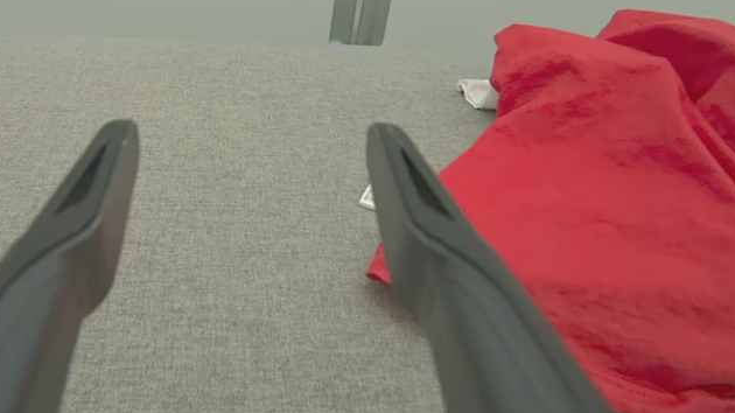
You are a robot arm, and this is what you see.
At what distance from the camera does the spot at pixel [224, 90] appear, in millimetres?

It's roughly 375 millimetres from the lens.

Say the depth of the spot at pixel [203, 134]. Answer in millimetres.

Somewhere near 328 millimetres.

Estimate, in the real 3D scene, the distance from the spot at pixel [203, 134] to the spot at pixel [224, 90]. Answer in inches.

Around 2 inches, point to point.

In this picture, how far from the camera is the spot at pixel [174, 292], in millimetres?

The spot at pixel [174, 292] sits about 241 millimetres away.

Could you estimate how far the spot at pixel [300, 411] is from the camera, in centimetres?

The depth is 22 centimetres.

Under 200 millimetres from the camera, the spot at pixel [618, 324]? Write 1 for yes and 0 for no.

0

